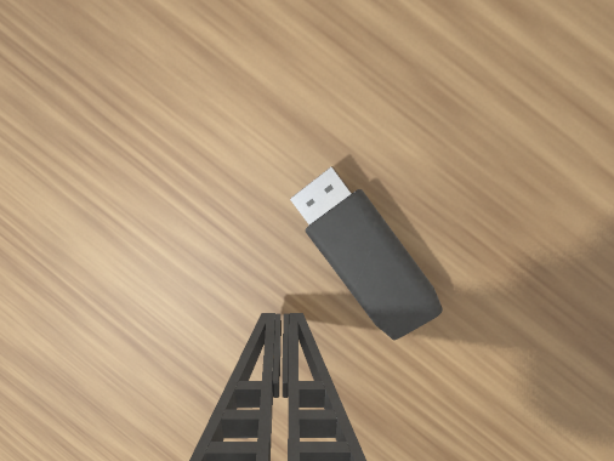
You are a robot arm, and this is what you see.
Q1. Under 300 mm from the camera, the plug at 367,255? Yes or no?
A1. Yes.

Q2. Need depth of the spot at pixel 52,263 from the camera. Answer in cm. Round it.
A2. 15 cm, roughly.

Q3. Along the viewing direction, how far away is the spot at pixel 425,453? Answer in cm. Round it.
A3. I'd say 13 cm.

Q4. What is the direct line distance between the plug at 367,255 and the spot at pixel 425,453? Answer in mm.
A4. They're about 67 mm apart.

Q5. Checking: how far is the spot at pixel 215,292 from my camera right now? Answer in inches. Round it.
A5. I'd say 5 in.

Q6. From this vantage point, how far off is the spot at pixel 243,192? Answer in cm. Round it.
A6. Around 13 cm.

